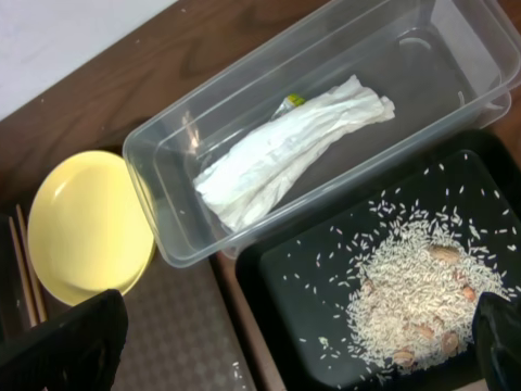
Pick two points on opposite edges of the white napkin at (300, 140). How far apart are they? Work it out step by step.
Real size ≈ 19.4 cm
Endpoints: (211, 209), (368, 89)
Apparent size = sqrt((368 - 211)^2 + (209 - 89)^2) = 198 px
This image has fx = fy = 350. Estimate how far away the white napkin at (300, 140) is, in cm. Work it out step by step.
Distance from the camera = focal length * real size / apparent size = 350 * 19.4 / 198 = 34.3 cm
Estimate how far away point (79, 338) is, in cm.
7.6
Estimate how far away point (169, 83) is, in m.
0.430
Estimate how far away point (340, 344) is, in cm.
34.9
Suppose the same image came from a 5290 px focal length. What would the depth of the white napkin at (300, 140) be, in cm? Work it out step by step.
Distance from the camera = focal length * real size / apparent size = 5290 * 19.4 / 198 = 518.3 cm
